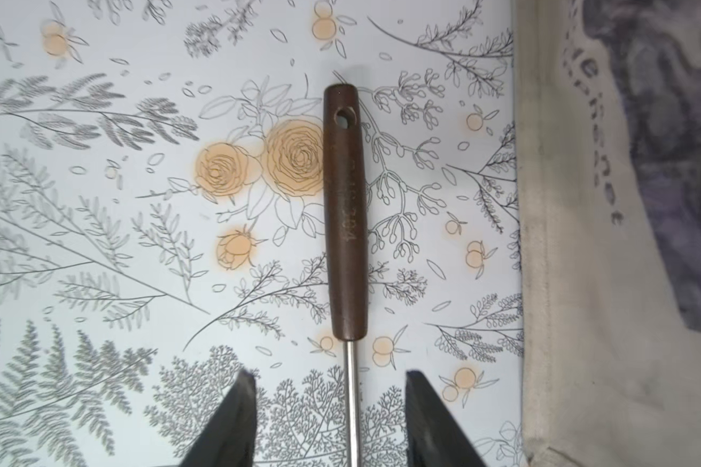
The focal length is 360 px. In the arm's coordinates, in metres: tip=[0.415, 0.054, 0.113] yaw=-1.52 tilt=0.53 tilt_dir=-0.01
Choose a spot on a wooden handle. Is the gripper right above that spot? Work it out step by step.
Wooden handle: at (343, 136)
Spot straight below the gripper: (321, 300)
Gap right in the picture ≈ 0.010 m
Gap up in the picture ≈ 0.079 m
Picture right, in the arm's axes = (cos(yaw), sin(yaw)) = (cos(-1.52), sin(-1.52)) = (0.051, -0.999)
Picture up, in the arm's axes = (-sin(yaw), cos(yaw)) = (0.999, 0.051)
Move = gap right * picture right + gap up * picture up = 0.010 * (0.051, -0.999) + 0.079 * (0.999, 0.051) = (0.079, -0.006) m
Target = tip + move = (0.415, 0.054) + (0.079, -0.006) = (0.494, 0.048) m
Distance to move = sqrt(0.079^2 + (-0.006)^2) = 0.079 m
Lined up (within 0.02 m)? 0.079 >= 0.02, so no
